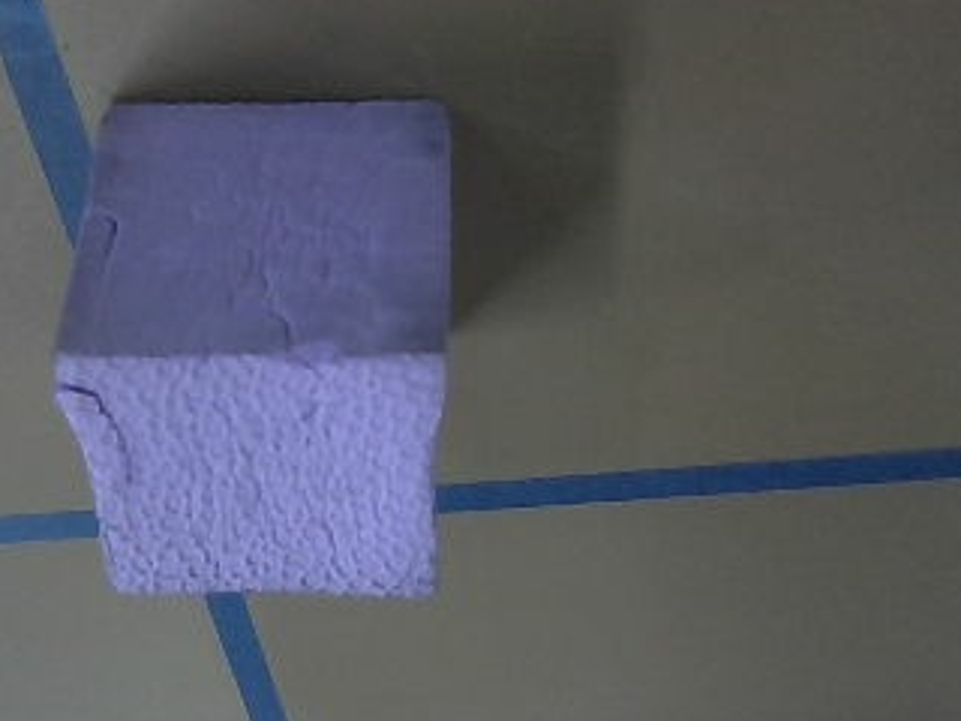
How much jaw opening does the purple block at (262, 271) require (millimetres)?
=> 54
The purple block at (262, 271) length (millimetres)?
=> 80
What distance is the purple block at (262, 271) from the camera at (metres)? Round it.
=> 0.21
